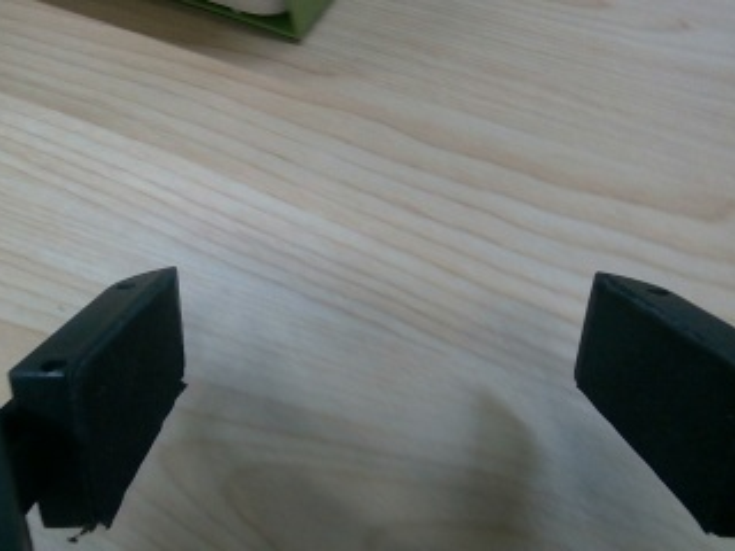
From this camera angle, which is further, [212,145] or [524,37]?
[524,37]

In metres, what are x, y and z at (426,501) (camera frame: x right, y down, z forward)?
(0.012, 0.046, 0.103)

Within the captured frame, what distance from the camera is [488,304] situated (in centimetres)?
13.0

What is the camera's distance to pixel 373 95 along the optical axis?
0.548 feet

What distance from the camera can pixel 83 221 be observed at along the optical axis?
12.7 cm

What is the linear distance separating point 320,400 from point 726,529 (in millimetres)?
71

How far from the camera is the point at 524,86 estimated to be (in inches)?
7.04

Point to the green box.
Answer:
(269, 14)

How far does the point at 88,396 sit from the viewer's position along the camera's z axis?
0.194 feet

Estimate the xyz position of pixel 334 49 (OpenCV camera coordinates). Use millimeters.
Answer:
(-12, -81, 178)

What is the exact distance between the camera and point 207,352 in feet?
0.37

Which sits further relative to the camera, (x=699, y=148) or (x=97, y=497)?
(x=699, y=148)

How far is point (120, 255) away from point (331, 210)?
0.06 meters

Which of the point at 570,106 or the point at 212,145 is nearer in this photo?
the point at 212,145

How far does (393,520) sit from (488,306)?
56 mm

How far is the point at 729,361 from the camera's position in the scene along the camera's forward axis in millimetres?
67

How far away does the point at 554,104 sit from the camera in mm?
175

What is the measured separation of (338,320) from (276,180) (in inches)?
1.88
